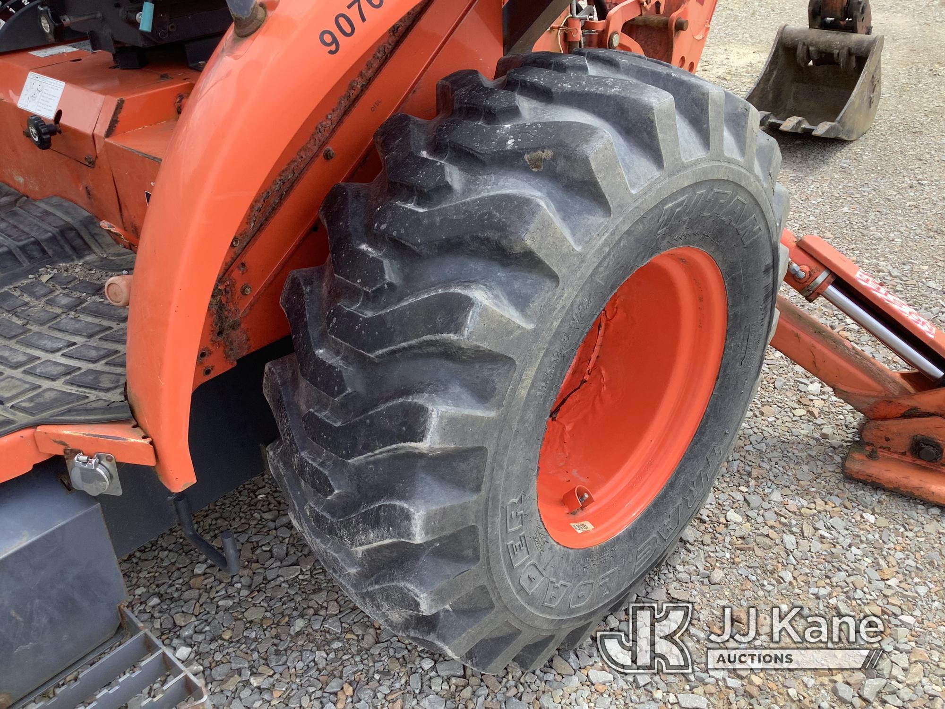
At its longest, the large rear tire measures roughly 0.95 m.
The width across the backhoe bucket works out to 0.49 m.
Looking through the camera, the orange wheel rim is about 2.39 m away.
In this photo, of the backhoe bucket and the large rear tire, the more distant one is the backhoe bucket.
